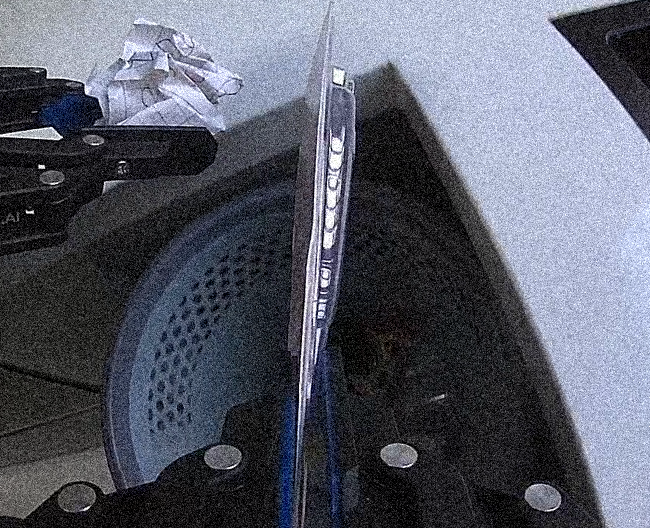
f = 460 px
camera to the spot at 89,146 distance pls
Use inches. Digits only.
4.7
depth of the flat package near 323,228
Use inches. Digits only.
4.7
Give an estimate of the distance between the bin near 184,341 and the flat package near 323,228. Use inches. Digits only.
10.0
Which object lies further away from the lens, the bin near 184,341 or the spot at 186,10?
bin near 184,341
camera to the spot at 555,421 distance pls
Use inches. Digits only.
6.3
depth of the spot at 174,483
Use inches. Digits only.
2.7
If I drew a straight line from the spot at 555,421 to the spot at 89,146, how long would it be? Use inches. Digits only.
7.5
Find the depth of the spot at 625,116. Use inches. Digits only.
6.9
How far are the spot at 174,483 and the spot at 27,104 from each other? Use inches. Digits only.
6.1
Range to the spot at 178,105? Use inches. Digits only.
5.8
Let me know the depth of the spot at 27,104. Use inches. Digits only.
5.7
